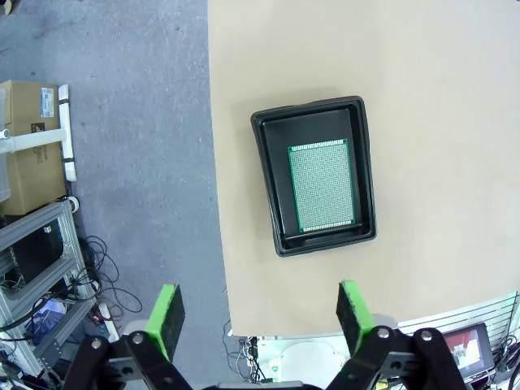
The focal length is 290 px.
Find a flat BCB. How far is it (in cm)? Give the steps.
Location: (324, 185)
Edges: (293, 189), (351, 181)
Size in pixels = √((351 − 293)² + (189 − 181)²) = 59 px
Real size ≈ 8.0 cm
Distance = focal length × real size / size in pixels = 290 × 8.0 / 59 = 39.3 cm
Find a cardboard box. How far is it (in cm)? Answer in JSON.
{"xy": [28, 101], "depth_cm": 96.8}
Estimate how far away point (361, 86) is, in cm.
35.0
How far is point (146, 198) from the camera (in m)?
1.337
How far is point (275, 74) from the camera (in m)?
0.349
